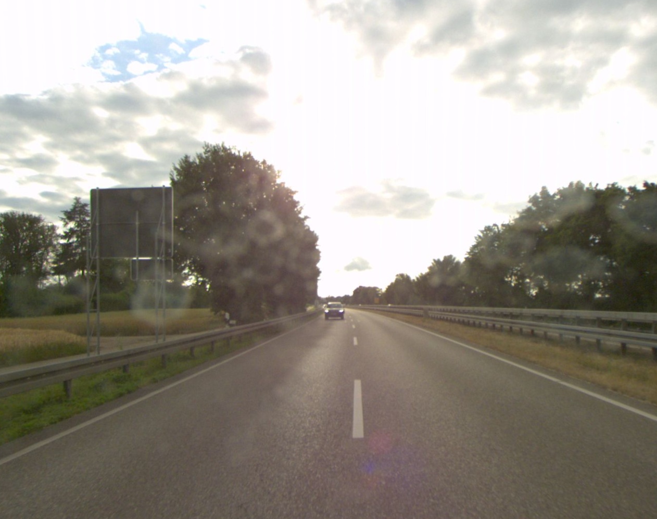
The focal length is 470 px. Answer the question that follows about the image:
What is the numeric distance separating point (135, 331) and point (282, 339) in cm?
1999

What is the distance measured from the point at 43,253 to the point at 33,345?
61575mm

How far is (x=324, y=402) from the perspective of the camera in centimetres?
763

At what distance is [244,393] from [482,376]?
4962 mm

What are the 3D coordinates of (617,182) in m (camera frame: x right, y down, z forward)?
(22.26, -5.77, 36.78)

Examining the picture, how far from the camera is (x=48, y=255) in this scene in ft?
244

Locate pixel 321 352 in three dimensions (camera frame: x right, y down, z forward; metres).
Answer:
(-0.23, 3.11, 15.43)

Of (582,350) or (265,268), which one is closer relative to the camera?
(582,350)

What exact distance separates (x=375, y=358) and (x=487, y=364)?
127 inches

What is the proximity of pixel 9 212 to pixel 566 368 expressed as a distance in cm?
8069

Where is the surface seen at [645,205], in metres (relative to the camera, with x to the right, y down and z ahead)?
(19.36, -3.23, 29.00)

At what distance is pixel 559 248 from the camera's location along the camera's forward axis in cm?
3939

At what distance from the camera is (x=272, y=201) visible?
31345 mm

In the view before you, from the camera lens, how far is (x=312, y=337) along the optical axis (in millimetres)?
22323

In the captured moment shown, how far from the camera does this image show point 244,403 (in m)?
7.86

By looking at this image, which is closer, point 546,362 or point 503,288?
point 546,362

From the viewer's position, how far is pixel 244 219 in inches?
1241

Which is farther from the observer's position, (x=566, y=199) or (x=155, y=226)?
(x=566, y=199)

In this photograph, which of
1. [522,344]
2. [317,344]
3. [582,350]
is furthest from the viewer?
[317,344]

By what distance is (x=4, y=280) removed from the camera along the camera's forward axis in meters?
48.1

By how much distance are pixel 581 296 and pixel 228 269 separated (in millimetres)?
30095

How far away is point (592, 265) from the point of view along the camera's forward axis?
34.0 meters

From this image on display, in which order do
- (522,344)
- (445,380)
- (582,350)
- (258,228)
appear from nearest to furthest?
(445,380) < (582,350) < (522,344) < (258,228)
